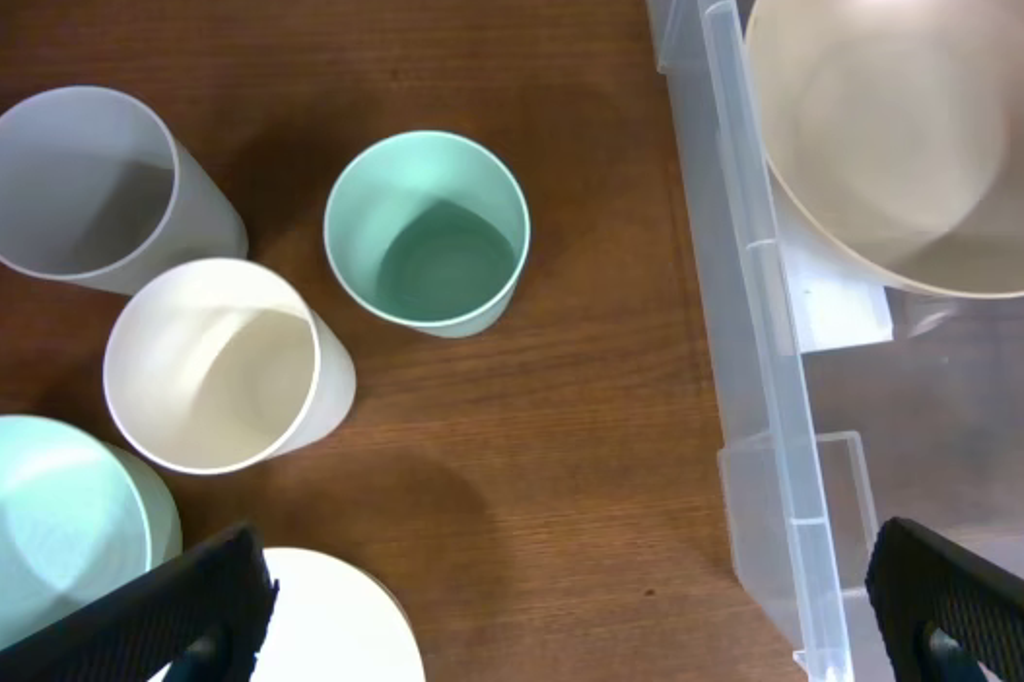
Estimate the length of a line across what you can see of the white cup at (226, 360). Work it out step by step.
Actual size ≈ 7.9 cm
Edges: (107, 403), (325, 326)
Apparent size = √((325 - 107)² + (403 - 326)²) = 231 px
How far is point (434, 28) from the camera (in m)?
0.348
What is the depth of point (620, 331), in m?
0.320
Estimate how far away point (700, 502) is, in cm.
30.6
